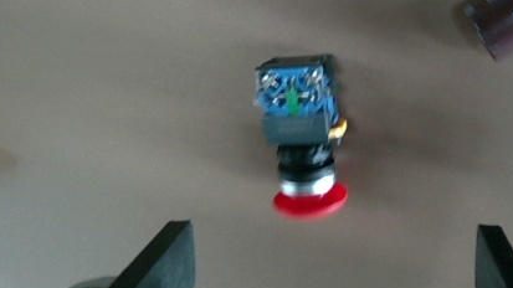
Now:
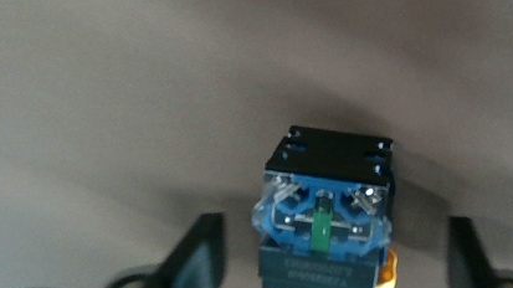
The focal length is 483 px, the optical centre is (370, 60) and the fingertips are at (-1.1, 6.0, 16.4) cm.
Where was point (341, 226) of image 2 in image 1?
[303, 97]
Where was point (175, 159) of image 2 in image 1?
[207, 102]
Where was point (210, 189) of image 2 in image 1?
[231, 117]
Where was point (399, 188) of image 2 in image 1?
[339, 82]
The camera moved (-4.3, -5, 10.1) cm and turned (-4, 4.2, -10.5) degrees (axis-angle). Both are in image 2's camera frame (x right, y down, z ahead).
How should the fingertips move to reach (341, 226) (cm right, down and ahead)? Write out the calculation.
In image 1: (303, 97)
Lens distortion: small
With the camera's turn undone = (303, 97) rotated by (4, -4.2, 10.5) degrees = (264, 47)
Shift in y = 47 − 226 = -179 px
Pixels from centre = 47 − 60 = -13 px
Depth = (focal length × move down − pixels from centre × move ahead) ÷ shift = (483 × (-5) − (-13) × 10.1) ÷ (-179) = (-2415 − (-131.3)) ÷ (-179) = -2283.7 ÷ (-179) = 12.8 cm
Right of the camera = (x − centre x) × depth ÷ focal length = (341 − 370) × 12.8 ÷ 483 = -0.8 cm
Down from the camera = (y − centre y) × depth ÷ focal length = (226 − 60) × 12.8 ÷ 483 = 4.4 cm
From the fingertips = (right, down, depth) − fingertips = (-0.8, 4.4, 12.8) − (-1.1, 6.0, 16.4) = (0.3, -1.6, -3.6) cm
Between the fingers? no
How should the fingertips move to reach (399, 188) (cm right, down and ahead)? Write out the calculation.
In image 1: (339, 82)
Lens distortion: small
With the camera's turn undone = (339, 82) rotated by (4, -4.2, 10.5) degrees = (303, 39)
Shift in y = 39 − 188 = -149 px
Pixels from centre = 39 − 60 = -21 px
Depth = (focal length × move down − pixels from centre × move ahead) ÷ shift = (483 × (-5) − (-21) × 10.1) ÷ (-149) = (-2415 − (-212.1)) ÷ (-149) = -2202.9 ÷ (-149) = 14.8 cm
Right of the camera = (x − centre x) × depth ÷ focal length = (399 − 370) × 14.8 ÷ 483 = 0.9 cm
Down from the camera = (y − centre y) × depth ÷ focal length = (188 − 60) × 14.8 ÷ 483 = 3.9 cm
From the fingertips = (right, down, depth) − fingertips = (0.9, 3.9, 14.8) − (-1.1, 6.0, 16.4) = (2.0, -2.1, -1.6) cm
Between the fingers? no
